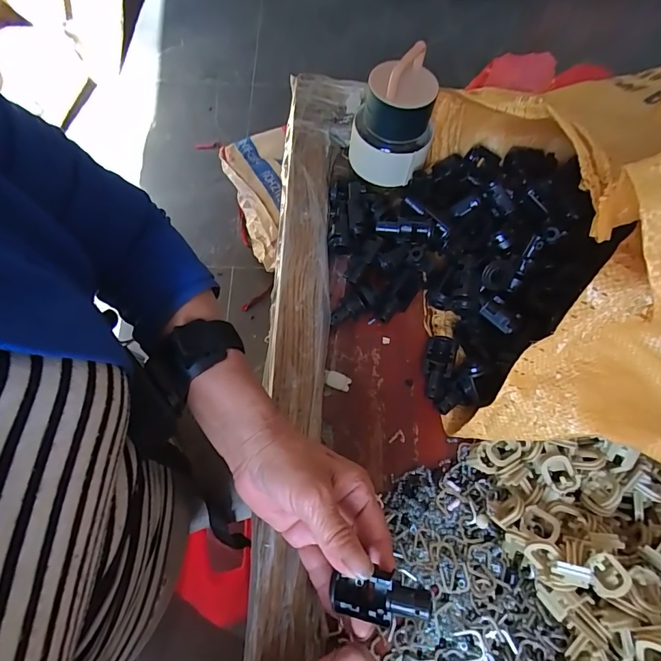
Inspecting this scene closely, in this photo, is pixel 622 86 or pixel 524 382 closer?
pixel 524 382

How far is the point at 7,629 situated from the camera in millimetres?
151

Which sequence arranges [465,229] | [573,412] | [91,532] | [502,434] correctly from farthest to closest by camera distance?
[465,229] → [502,434] → [573,412] → [91,532]

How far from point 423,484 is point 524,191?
1.018 ft

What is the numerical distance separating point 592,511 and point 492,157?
356mm

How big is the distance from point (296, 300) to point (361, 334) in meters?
0.07

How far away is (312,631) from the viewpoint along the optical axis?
27.4cm

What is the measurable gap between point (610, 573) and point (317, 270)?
310 millimetres

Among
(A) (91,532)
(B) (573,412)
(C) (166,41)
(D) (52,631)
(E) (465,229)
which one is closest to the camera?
(D) (52,631)

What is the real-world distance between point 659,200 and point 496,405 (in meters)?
0.16

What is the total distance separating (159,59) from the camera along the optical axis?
1772 mm

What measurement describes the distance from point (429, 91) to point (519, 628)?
0.41 meters

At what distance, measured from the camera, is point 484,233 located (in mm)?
380

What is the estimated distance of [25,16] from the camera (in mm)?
1367

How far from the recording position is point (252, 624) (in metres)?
0.27

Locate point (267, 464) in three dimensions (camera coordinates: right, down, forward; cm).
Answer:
(-3.7, 7.9, 24.4)

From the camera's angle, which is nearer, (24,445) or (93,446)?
(24,445)

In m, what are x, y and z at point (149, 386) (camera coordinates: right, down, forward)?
(-0.120, 0.037, 0.277)

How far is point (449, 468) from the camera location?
33.1cm

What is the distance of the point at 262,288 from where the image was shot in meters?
1.21

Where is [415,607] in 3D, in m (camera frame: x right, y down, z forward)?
(0.043, 0.141, 0.212)

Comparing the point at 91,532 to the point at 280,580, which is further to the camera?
the point at 280,580

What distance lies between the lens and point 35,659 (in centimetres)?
15.7
